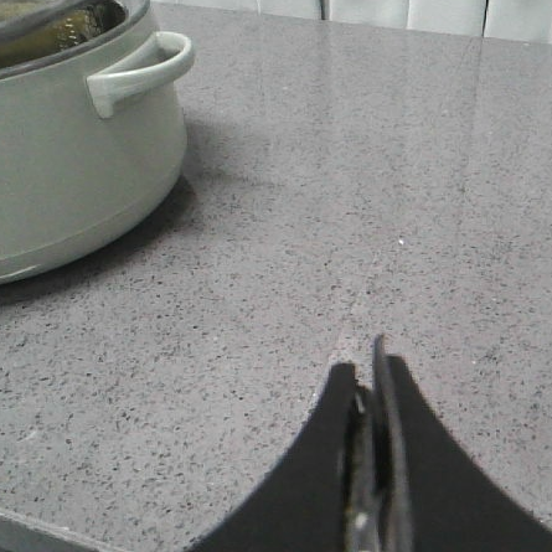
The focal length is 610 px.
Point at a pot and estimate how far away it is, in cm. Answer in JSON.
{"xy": [77, 129], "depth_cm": 33.5}
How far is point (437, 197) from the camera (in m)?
0.454
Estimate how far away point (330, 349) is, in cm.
33.7
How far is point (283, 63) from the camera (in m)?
0.651
